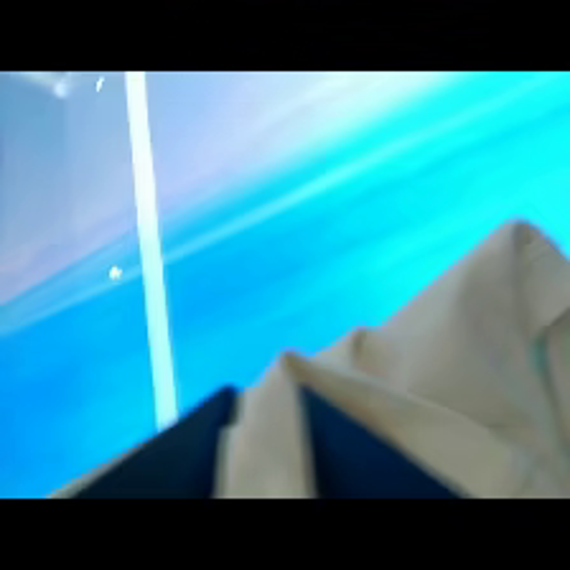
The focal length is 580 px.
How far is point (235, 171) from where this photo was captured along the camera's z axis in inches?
15.64

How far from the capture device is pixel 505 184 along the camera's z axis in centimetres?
27.9

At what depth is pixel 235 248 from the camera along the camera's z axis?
0.389 m

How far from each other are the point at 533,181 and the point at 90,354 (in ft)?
1.156

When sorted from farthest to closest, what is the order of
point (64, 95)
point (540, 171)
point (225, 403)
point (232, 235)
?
1. point (64, 95)
2. point (232, 235)
3. point (540, 171)
4. point (225, 403)

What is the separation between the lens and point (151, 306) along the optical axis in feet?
1.441

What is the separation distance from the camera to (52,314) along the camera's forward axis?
52.9 cm

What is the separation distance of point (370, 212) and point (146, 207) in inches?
7.88

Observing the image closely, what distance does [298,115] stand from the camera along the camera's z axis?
1.203 feet

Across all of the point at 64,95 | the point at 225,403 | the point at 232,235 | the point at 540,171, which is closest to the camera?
the point at 225,403

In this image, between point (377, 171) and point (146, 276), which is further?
point (146, 276)

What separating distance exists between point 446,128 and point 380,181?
4.3 cm

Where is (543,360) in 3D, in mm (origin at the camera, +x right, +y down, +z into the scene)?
(131, 19, 260)

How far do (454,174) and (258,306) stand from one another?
0.140 meters

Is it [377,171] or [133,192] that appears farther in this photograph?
[133,192]

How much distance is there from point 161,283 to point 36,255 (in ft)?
0.619

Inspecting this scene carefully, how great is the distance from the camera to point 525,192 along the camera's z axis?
0.272 metres

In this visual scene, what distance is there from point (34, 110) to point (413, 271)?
0.457m

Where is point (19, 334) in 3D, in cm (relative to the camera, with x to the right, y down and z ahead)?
(-22.2, 1.7, 56.3)

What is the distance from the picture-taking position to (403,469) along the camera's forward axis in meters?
0.112

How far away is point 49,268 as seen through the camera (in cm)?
54.1

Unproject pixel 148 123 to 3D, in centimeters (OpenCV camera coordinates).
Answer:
(-8.0, -15.6, 46.7)

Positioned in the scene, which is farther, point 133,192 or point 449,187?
point 133,192
